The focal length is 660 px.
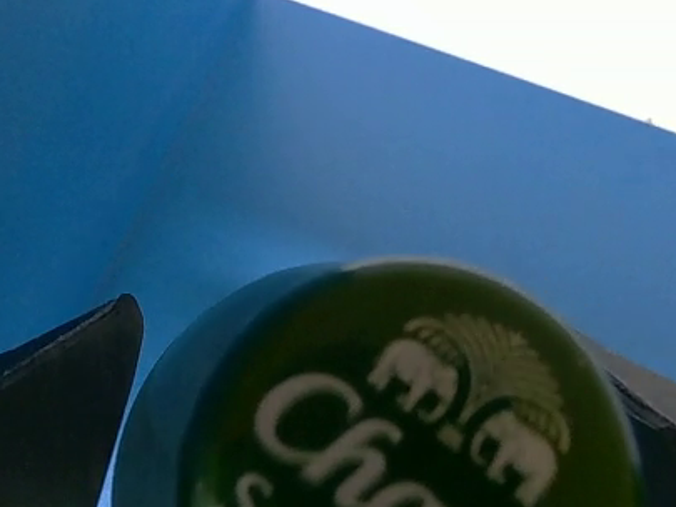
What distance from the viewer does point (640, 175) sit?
0.761 ft

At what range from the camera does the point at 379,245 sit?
0.218 metres

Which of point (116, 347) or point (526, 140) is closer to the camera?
point (116, 347)

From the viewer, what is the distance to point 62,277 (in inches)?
7.02

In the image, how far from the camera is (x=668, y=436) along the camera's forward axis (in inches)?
2.88

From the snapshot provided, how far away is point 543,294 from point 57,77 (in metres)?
0.158

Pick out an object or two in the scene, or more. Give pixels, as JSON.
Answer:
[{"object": "green-capped bottle", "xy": [406, 476]}]

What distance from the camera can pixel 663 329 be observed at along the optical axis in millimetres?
214

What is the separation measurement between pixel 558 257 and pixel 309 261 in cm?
8.4

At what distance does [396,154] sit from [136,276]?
0.097 meters

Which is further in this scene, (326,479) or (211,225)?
(211,225)

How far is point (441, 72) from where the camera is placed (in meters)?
0.240

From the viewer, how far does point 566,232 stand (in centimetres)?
22.3

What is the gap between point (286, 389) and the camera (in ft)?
0.267

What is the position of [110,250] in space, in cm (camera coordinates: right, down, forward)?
(-7.0, -0.1, 20.3)

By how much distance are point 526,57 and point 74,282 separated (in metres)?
0.179

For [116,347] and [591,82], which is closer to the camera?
[116,347]

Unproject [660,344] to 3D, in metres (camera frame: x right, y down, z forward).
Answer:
(0.106, 0.030, 0.213)
